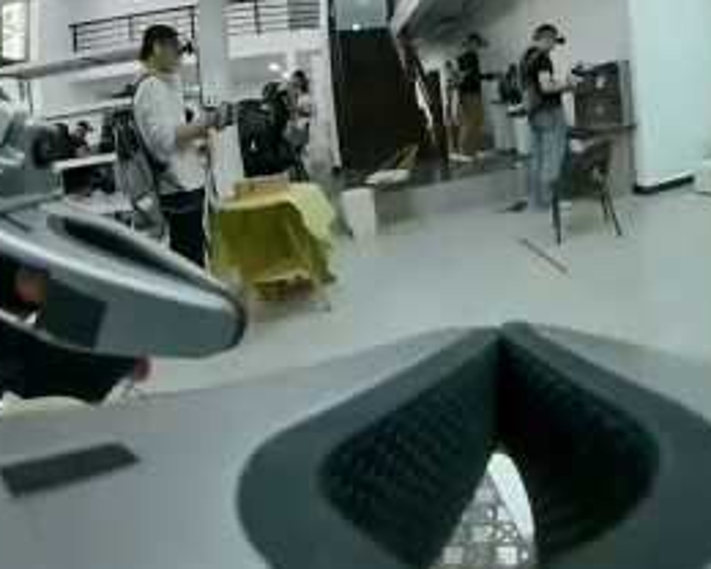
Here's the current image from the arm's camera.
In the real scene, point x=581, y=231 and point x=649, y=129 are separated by 1.31 metres, point to point.
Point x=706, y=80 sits 2.70 metres from the camera.
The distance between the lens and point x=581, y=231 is 2.81 metres.
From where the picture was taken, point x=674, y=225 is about 2.44 metres away.
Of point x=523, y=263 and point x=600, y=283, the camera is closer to point x=600, y=283.
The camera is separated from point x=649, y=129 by 2.88 metres.
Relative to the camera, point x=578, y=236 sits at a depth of 2.74 metres.
